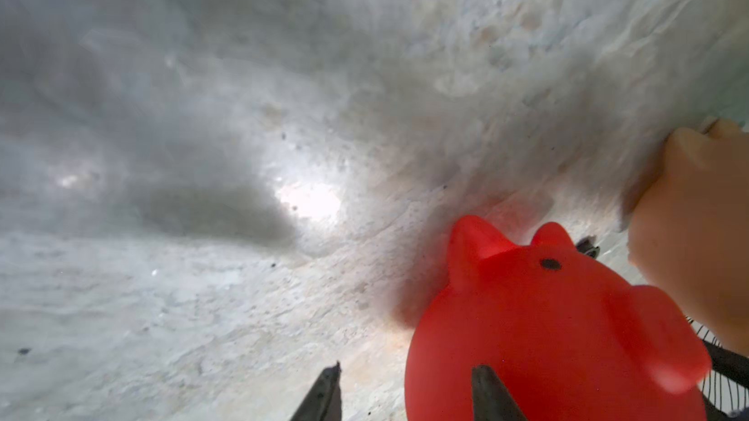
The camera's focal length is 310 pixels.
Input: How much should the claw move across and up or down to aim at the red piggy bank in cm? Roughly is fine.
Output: 6 to the right, 1 up
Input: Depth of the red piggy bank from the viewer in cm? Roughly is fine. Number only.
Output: 10
